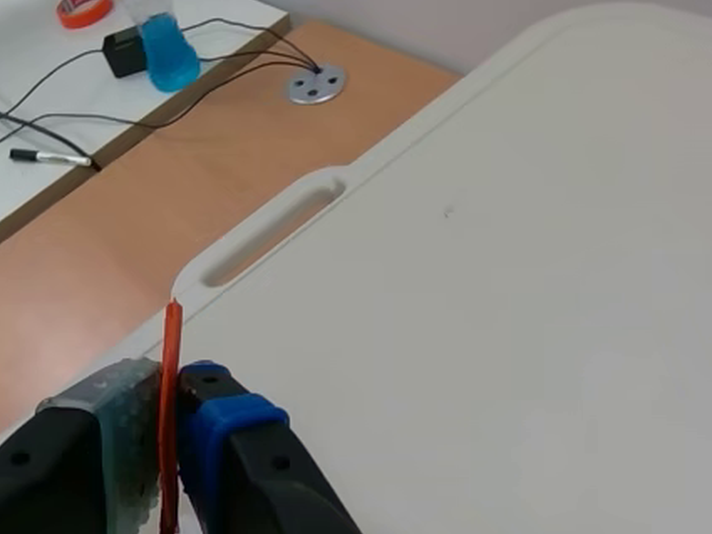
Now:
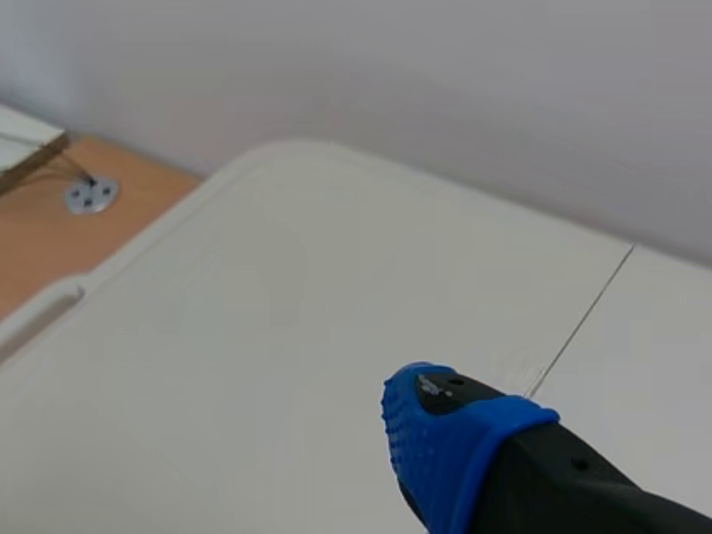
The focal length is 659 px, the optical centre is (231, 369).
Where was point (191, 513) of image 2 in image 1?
[478, 438]
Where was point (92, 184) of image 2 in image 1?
[317, 73]
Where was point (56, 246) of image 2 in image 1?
[277, 139]
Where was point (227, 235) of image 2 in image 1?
[516, 122]
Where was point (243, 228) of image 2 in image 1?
[537, 114]
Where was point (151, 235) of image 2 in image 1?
[423, 121]
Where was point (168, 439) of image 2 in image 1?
[449, 353]
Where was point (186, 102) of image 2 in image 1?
out of view
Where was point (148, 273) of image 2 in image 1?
[420, 165]
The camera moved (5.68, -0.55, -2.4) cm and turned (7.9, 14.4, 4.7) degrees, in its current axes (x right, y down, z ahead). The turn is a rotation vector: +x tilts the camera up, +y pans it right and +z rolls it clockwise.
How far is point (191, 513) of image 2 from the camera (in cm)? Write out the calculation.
Match in image 1: (478, 438)
Lens distortion: small
With the camera's turn undone = (478, 438) rotated by (-7.9, -14.4, -4.7) degrees = (313, 512)
Disparity in x = 313 - 191 = 122 px
Pixels from centre = 313 - 231 = 82 px
Depth = (focal length * move right - pixels from centre * move ahead) / disparity = (659 * 5.68 - 82 * (-2.4)) / 122 = (3743.12 - (-196.8)) / 122 = 3939.92 / 122 = 32.3 cm
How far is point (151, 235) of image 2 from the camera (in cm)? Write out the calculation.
Match in image 1: (423, 121)
Lens distortion: small
With the camera's turn undone = (423, 121) rotated by (-7.9, -14.4, -4.7) degrees = (232, 220)
Disparity in x = 232 - 151 = 81 px
Pixels from centre = 232 - 231 = 1 px
Depth = (focal length * move right - pixels from centre * move ahead) / disparity = (659 * 5.68 - 1 * (-2.4)) / 81 = (3743.12 - (-2.4)) / 81 = 3745.52 / 81 = 46.2 cm
